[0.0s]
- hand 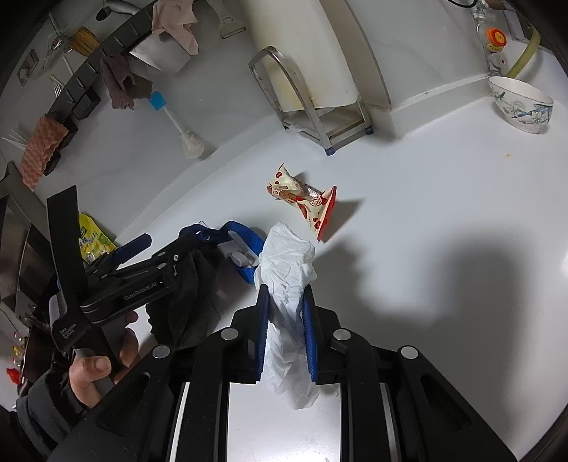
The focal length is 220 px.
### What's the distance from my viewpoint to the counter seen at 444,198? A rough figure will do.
Roughly 6 inches.

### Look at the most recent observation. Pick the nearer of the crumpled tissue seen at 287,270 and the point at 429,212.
The crumpled tissue seen at 287,270.

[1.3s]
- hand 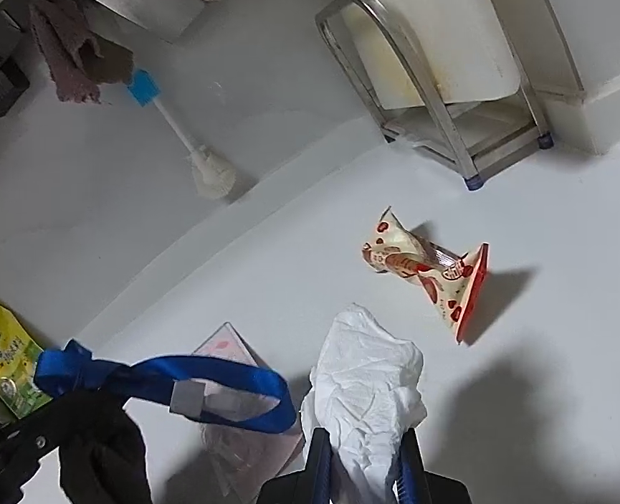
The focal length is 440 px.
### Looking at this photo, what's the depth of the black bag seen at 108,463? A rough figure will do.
Roughly 6 inches.

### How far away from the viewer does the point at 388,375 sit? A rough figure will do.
Roughly 4 inches.

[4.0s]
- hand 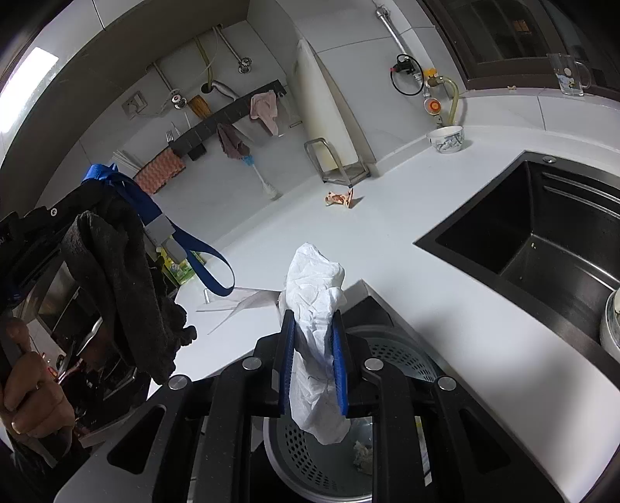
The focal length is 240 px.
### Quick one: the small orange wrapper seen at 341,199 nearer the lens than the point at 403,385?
Nope.

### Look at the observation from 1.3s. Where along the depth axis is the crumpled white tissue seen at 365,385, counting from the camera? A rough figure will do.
Roughly 4 inches.

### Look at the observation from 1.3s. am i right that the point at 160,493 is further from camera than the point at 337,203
Nope.

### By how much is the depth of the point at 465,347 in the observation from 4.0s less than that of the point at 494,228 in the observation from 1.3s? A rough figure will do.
3 inches.

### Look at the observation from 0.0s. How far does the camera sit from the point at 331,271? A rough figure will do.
Roughly 6 inches.

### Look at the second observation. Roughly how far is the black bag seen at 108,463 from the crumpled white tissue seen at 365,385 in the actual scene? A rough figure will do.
Roughly 5 inches.

